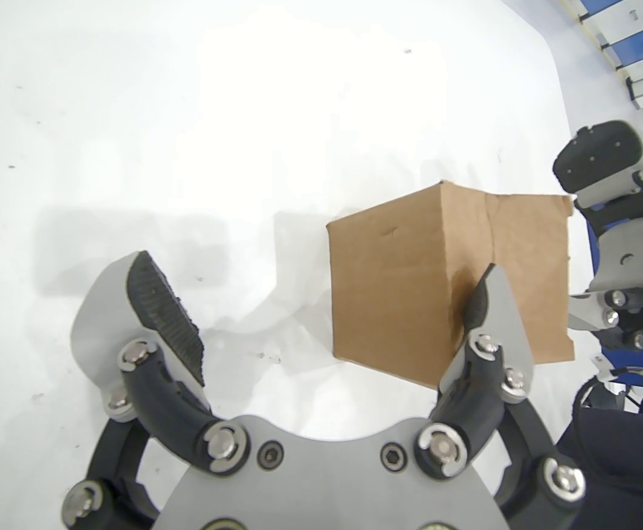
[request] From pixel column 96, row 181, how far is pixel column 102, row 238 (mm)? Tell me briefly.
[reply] About 23 mm apart.
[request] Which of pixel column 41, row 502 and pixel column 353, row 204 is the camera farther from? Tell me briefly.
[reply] It would be pixel column 353, row 204.
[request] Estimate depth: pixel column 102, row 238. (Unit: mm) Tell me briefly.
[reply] Its depth is about 117 mm.
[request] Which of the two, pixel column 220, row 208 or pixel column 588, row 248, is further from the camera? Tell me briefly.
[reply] That's pixel column 588, row 248.
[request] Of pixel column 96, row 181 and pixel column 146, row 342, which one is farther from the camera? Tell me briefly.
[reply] Pixel column 96, row 181 is further.
